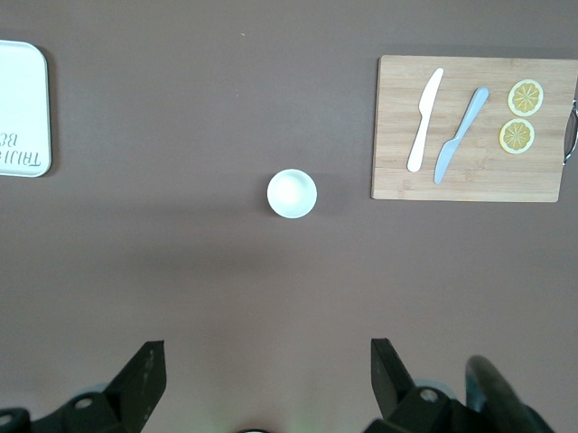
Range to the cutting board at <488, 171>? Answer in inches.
Approx. 23.9 inches
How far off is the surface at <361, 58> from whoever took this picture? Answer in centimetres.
Approx. 58.5 centimetres
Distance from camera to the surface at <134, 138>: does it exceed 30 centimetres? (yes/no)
Yes
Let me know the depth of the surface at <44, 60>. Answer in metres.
Approx. 0.576 metres
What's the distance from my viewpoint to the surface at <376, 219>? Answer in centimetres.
Approx. 63.2 centimetres
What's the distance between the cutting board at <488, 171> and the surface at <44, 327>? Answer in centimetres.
Approx. 86.8 centimetres
